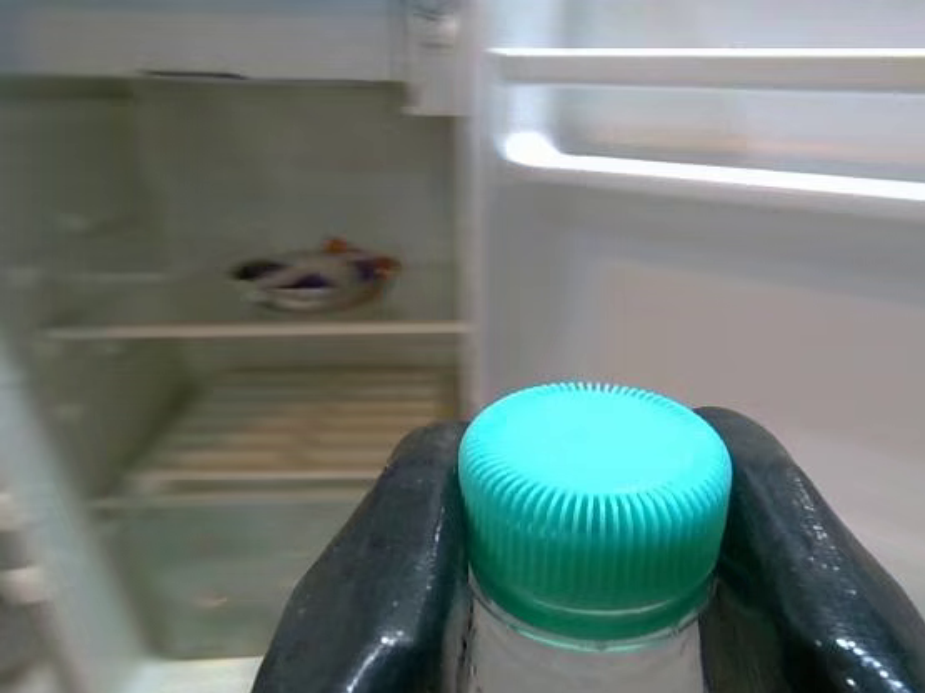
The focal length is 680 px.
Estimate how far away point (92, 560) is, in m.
0.657
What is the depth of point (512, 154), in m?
0.338
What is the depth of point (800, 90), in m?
0.269
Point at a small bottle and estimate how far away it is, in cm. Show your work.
Pixel: (594, 483)
Endpoints: (475, 591), (709, 591)
Apparent size = 709 - 475 = 234 px
Real size: about 2.5 cm
Distance from the camera = focal length * real size / apparent size = 680 * 2.5 / 234 = 7.3 cm
